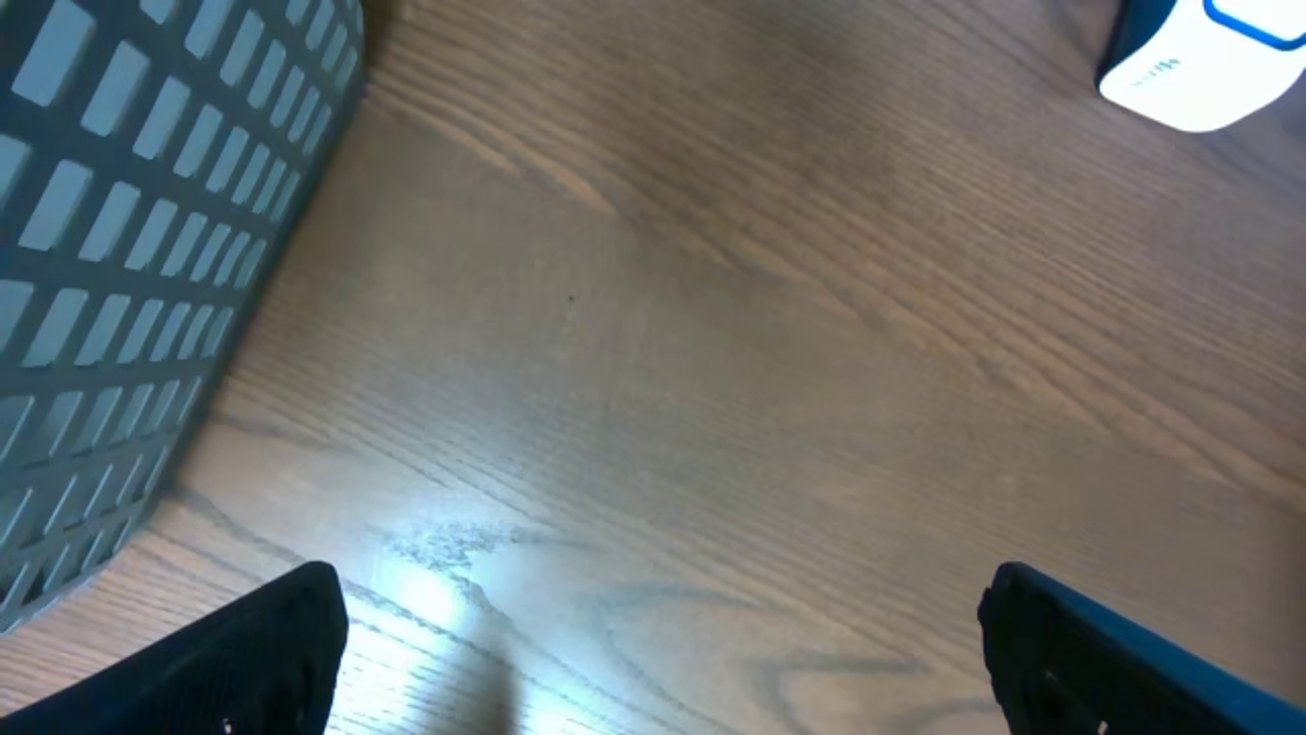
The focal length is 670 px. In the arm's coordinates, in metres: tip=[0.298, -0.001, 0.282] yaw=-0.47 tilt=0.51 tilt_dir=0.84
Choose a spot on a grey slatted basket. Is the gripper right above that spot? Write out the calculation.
Grey slatted basket: pixel (178, 101)
Going straight down, the gripper lands at: (581, 444)
Gap right in the image: about -0.138 m
Gap up in the image: about 0.124 m
Image right, in the arm's axes = (cos(yaw), sin(yaw)) = (cos(-0.47), sin(-0.47)) = (0.892, -0.453)
Image up, in the arm's axes = (-sin(yaw), cos(yaw)) = (0.453, 0.892)
Move = gap right * image right + gap up * image up = -0.138 * (0.892, -0.453) + 0.124 * (0.453, 0.892) = (-0.067, 0.173) m
Goal = tip + move = (0.298, -0.001) + (-0.067, 0.173) = (0.231, 0.172) m
Distance to move = sqrt((-0.067)^2 + 0.173^2) = 0.186 m
Lined up (within 0.02 m)? 0.186 >= 0.02, so no
